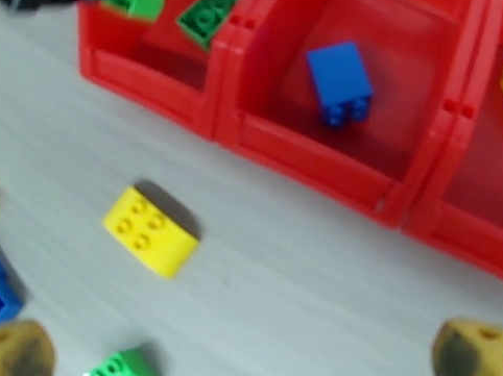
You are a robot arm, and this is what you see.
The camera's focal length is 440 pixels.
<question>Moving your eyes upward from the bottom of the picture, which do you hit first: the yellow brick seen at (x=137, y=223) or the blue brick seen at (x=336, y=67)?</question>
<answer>the yellow brick</answer>
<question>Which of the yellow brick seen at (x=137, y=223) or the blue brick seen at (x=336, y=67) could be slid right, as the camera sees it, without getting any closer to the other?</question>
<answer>the blue brick</answer>
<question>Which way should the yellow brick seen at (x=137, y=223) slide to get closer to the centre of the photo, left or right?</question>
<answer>right</answer>
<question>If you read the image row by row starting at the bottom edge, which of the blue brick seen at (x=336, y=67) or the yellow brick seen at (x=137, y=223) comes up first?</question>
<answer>the yellow brick</answer>
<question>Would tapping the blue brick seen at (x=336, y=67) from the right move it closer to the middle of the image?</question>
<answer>yes</answer>
